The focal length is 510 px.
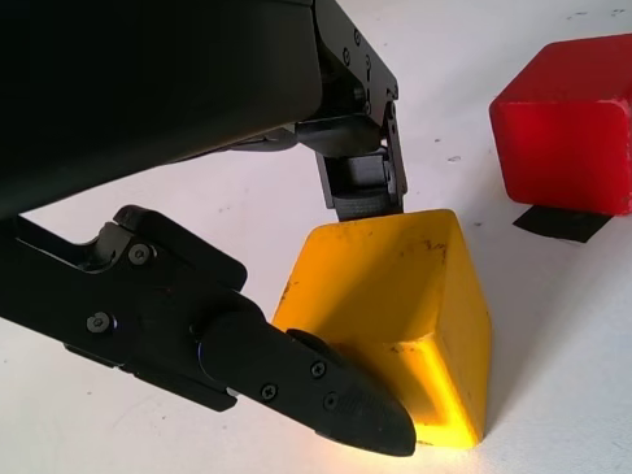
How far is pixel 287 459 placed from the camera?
6.71 inches

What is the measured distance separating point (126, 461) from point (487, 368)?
142mm

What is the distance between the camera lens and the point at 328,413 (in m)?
0.108

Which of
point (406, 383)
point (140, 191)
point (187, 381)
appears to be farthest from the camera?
point (140, 191)

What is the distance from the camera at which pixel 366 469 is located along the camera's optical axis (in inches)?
6.16

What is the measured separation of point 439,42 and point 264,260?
8.73 inches

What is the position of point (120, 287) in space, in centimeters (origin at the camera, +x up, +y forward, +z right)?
(-0.8, 8.2, -3.2)

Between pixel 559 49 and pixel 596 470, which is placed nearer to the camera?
pixel 596 470

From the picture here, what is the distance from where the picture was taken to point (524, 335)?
0.171 metres

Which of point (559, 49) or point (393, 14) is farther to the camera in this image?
point (393, 14)

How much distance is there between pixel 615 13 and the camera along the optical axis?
0.983 ft

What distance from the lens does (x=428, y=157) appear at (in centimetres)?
26.5

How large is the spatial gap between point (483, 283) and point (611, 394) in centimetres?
5.5

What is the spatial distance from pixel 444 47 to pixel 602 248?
22.8 cm

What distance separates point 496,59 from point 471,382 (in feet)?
0.774

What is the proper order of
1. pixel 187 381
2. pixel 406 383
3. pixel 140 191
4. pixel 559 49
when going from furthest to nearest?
pixel 140 191, pixel 559 49, pixel 406 383, pixel 187 381

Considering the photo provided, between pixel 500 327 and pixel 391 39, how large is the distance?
30.9 centimetres

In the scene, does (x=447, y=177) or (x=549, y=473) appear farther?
(x=447, y=177)

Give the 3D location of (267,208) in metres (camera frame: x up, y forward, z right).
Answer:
(0.017, 0.298, -0.028)

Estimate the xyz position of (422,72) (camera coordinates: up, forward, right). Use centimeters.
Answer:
(11.1, 34.6, 7.1)

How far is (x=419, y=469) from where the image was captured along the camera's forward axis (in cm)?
15.0

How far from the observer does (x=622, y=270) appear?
172 millimetres

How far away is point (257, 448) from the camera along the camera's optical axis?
0.178 meters
